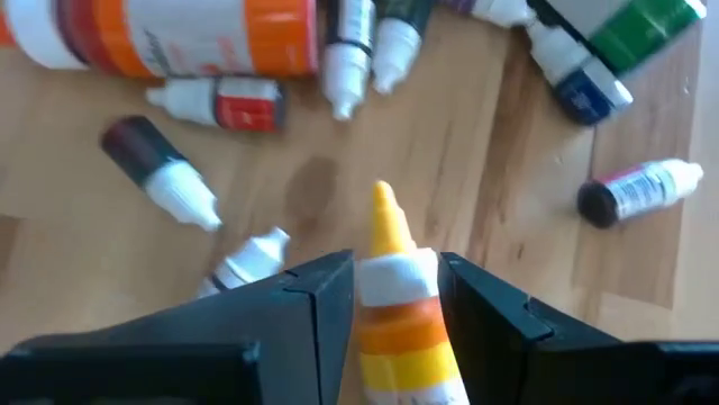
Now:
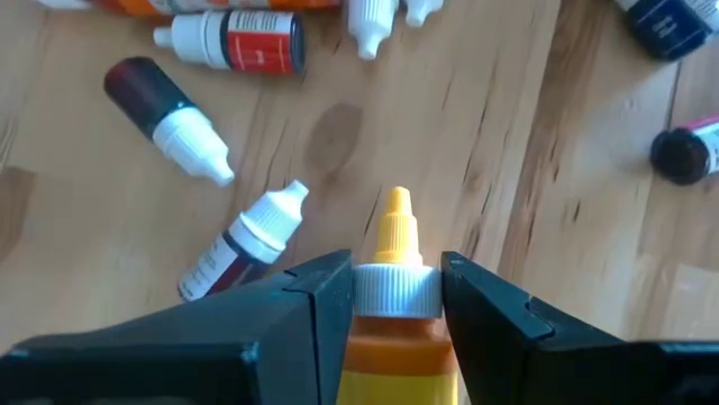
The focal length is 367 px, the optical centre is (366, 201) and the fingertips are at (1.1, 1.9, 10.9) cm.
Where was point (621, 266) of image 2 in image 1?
[559, 295]
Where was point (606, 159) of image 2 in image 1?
[541, 206]
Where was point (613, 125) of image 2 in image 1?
[547, 177]
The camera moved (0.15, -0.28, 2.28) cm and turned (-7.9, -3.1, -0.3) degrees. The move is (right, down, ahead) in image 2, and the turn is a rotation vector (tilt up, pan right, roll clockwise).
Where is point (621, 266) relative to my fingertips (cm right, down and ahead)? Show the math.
Match in image 1: (559, 295)
Lens distortion: small
With the camera's turn undone = (559, 295) rotated by (7.9, 3.1, 0.3) degrees = (579, 246)
Disparity in x = 579 − 621 = -42 px
Pixels from centre = 579 − 366 = 213 px
Depth = (focal length × move right − pixels from centre × move ahead) / disparity = (367 × 0.15 − 213 × 2.28) / (-42) = (55.05 − 485.64) / (-42) = -430.59 / (-42) = 10.3 cm
Right of the camera = (x − centre x) × depth / focal length = (621 − 366) × 10.3 / 367 = 7.2 cm
Down from the camera = (y − centre y) × depth / focal length = (266 − 201) × 10.3 / 367 = 1.8 cm
Offset = (right, down, depth) − fingertips = (7.2, 1.8, 10.3) − (1.1, 1.9, 10.9) = (6.1, -0.1, -0.6) cm
Between the fingers? no
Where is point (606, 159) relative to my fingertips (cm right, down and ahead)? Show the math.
Match in image 1: (541, 206)
Lens distortion: small
With the camera's turn undone = (541, 206) rotated by (7.9, 3.1, 0.3) degrees = (568, 156)
Disparity in x = 568 − 606 = -38 px
Pixels from centre = 568 − 366 = 202 px
Depth = (focal length × move right − pixels from centre × move ahead) / disparity = (367 × 0.15 − 202 × 2.28) / (-38) = (55.05 − 460.56) / (-38) = -405.51 / (-38) = 10.7 cm
Right of the camera = (x − centre x) × depth / focal length = (606 − 366) × 10.7 / 367 = 7.0 cm
Down from the camera = (y − centre y) × depth / focal length = (159 − 201) × 10.7 / 367 = -1.2 cm
Offset = (right, down, depth) − fingertips = (7.0, -1.2, 10.7) − (1.1, 1.9, 10.9) = (5.9, -3.1, -0.2) cm
Between the fingers? no
